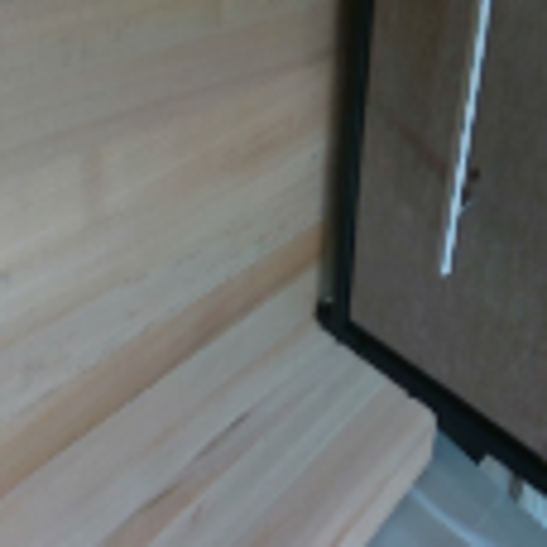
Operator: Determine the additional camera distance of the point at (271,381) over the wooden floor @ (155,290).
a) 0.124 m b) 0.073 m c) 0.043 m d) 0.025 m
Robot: a)
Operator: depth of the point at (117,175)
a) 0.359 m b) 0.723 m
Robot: a)
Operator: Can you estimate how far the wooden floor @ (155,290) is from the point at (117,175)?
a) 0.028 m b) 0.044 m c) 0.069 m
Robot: c)
